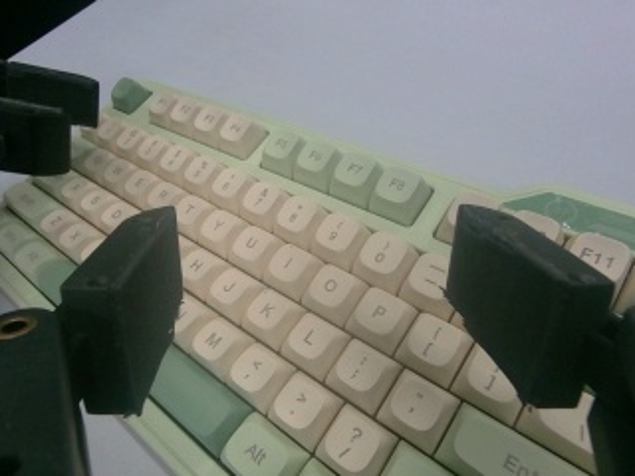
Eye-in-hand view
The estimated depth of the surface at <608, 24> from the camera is 25.7 centimeters.
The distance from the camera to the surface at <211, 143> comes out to 20.9 centimeters.
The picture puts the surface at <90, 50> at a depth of 37.3 centimeters.
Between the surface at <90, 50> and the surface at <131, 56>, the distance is 5.7 centimeters.
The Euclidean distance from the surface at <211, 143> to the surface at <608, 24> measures 23.4 centimeters.
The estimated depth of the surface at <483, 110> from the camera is 23.5 centimeters.
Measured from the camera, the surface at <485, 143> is 22.0 centimeters away.
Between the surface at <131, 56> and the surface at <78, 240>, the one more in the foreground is the surface at <78, 240>.
